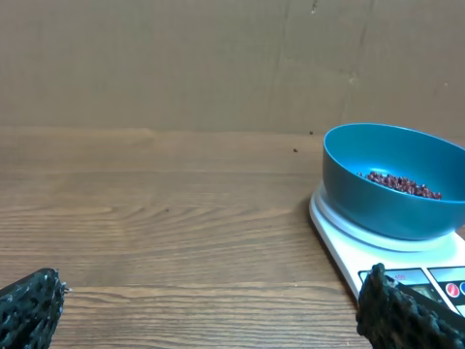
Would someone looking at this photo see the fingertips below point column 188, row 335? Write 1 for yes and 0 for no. 0.
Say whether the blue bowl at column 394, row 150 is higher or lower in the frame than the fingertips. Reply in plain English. In the frame, the blue bowl at column 394, row 150 appears higher than the fingertips.
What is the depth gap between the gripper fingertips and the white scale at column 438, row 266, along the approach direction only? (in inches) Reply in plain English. The along-axis distance from the fingertips to the white scale works out to 6.5 in.
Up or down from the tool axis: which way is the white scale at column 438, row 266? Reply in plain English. For pointing at the white scale at column 438, row 266, the required vertical shift in the gripper's own frame is down.
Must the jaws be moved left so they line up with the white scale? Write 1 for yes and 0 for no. 0
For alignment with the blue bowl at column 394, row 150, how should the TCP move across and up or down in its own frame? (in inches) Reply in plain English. The sideways and vertical offset from the gripper's axis to the blue bowl at column 394, row 150 is 9.0 in right and 3.0 in down.
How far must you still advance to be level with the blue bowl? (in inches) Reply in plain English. The forward distance from the fingertips along the gripper's pointing direction to the blue bowl is 11.9 in.
